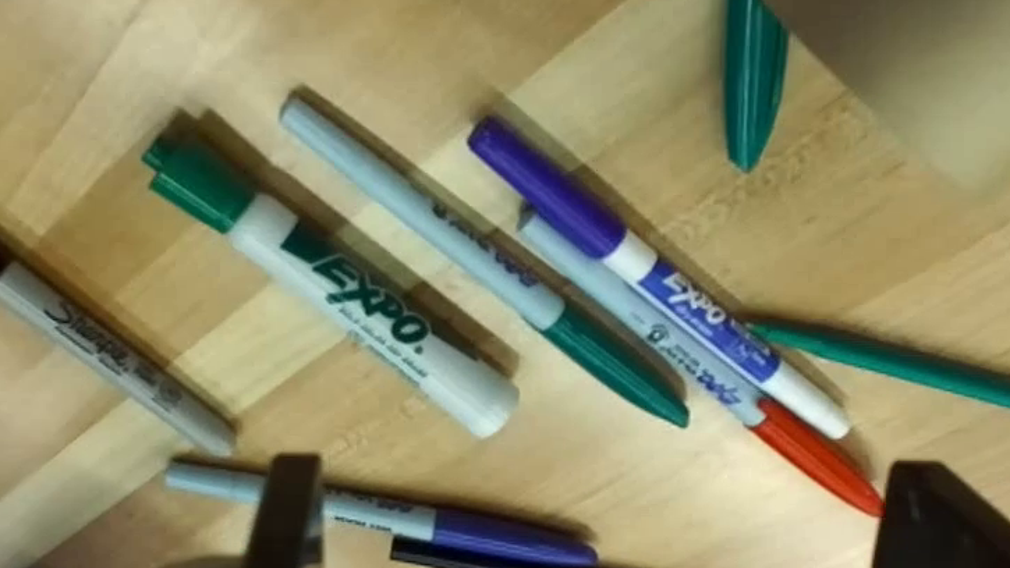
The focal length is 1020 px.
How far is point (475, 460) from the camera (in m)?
0.323
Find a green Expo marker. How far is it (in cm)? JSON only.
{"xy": [198, 183], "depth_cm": 26.0}
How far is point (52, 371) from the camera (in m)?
0.323
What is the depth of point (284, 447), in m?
0.330
